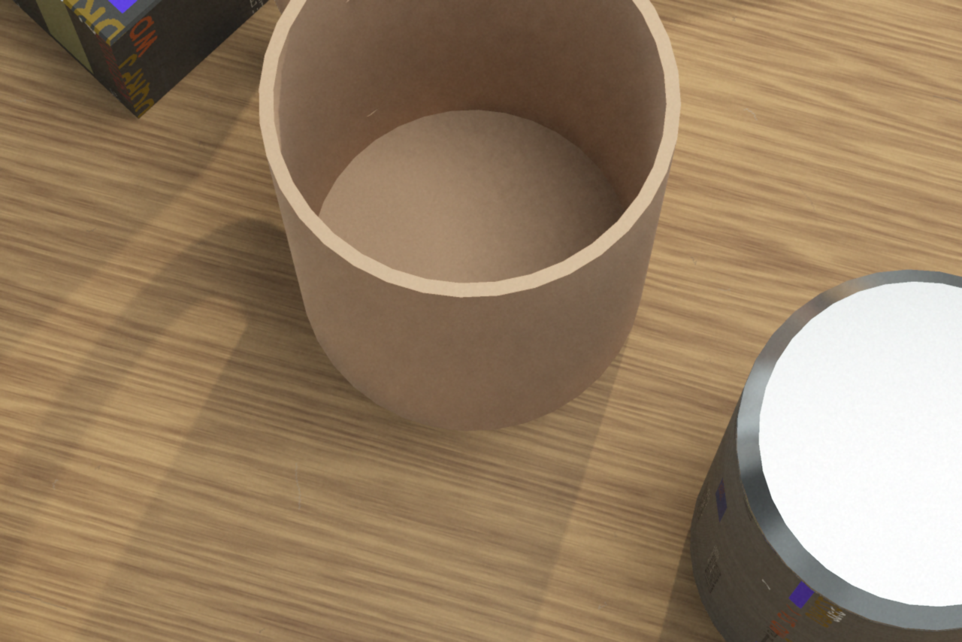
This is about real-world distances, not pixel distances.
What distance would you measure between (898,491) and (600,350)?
4.43 inches

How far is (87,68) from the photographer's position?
56.9 centimetres

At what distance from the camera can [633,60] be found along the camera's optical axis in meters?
0.483

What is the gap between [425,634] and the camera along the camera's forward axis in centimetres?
52.8

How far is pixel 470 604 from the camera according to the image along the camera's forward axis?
530 millimetres

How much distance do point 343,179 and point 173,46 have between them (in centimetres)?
5.5

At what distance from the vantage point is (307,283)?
500mm

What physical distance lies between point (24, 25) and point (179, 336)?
0.319 feet

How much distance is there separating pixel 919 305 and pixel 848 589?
0.060 m

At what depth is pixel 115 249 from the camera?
1.830 feet

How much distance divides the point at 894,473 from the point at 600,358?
0.117 m

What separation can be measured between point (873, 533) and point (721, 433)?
12.1cm

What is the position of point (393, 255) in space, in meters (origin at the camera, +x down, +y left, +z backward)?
(-0.017, 0.022, -0.553)

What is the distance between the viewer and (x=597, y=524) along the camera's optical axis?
536 millimetres

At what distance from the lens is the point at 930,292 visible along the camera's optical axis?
1.439ft

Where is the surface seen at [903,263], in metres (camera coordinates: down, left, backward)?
(-0.015, -0.108, -0.557)

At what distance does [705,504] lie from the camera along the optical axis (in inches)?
19.48

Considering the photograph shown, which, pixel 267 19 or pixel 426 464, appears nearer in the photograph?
pixel 426 464

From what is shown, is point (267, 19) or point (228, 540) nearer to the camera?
point (228, 540)

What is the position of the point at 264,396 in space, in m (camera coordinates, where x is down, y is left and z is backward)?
(0.019, 0.054, -0.546)
